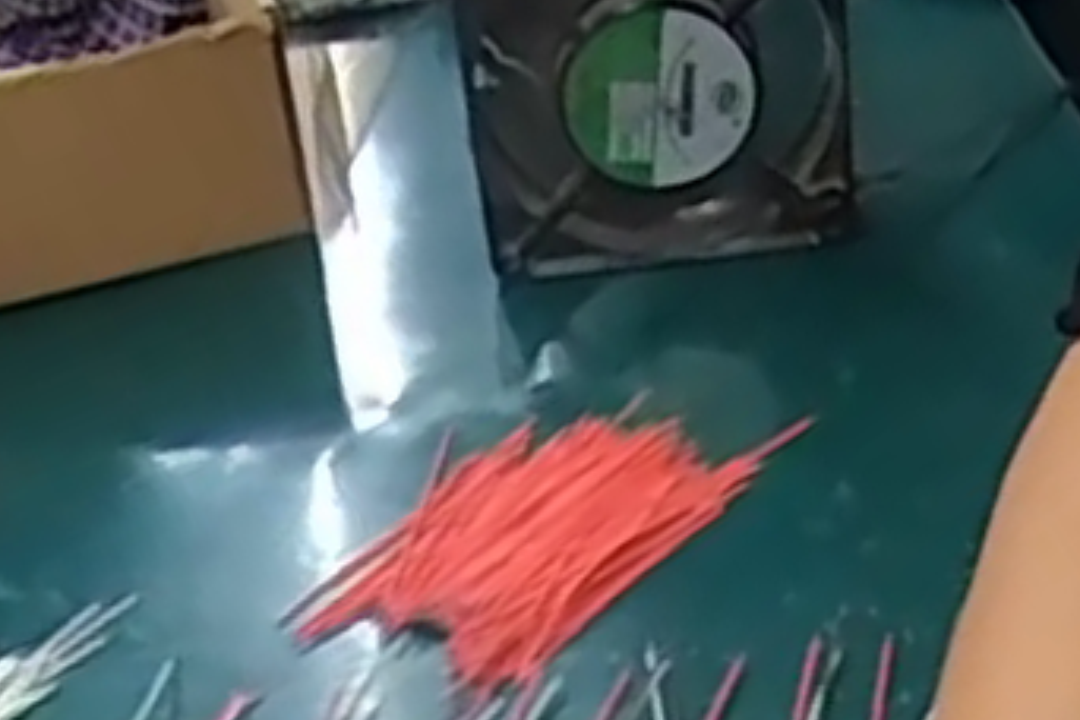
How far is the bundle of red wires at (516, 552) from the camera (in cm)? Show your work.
Edge pixels: (286, 621), (811, 420)
Physical span ≈ 14.8 cm
Span in the image = √((811 - 286)² + (621 - 420)²) = 562 px
Focal length ≈ 1900 px
Depth = focal length · physical span / span in the image = 1900 · 14.8 / 562 = 50.0 cm
